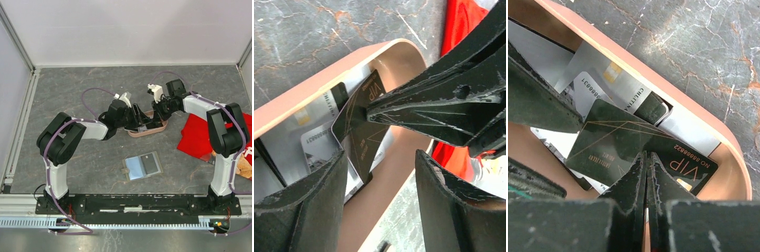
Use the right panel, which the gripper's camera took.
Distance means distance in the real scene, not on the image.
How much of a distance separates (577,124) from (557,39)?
0.203 ft

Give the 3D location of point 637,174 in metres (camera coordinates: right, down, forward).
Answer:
(0.002, 0.021, 0.103)

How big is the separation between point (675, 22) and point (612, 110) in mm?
66

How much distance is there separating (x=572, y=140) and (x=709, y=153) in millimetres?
90

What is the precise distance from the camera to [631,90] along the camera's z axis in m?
0.146

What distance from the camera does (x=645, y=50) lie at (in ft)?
0.507

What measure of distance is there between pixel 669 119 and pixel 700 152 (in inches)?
1.07

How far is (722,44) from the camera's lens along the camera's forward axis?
0.137 metres

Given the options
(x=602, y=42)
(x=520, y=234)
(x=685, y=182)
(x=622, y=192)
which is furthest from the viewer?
(x=685, y=182)

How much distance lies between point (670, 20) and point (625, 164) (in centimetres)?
9.3

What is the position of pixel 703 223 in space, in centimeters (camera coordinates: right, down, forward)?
(0.9, 1.3, 3.1)

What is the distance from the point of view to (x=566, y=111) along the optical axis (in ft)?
0.449

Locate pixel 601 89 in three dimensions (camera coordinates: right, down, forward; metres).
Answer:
(-0.019, -0.022, 0.149)

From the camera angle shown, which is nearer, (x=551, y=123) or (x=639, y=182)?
(x=639, y=182)

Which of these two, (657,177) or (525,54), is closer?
(657,177)

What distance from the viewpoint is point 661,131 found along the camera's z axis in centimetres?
14.3

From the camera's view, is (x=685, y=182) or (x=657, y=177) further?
(x=685, y=182)

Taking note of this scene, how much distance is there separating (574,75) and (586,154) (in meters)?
0.052

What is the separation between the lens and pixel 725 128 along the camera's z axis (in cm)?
12.7

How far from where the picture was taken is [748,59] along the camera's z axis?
0.133 metres

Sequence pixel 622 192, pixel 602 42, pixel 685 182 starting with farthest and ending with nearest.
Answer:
pixel 685 182, pixel 602 42, pixel 622 192

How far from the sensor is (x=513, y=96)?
0.129 meters

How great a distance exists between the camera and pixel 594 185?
169 millimetres
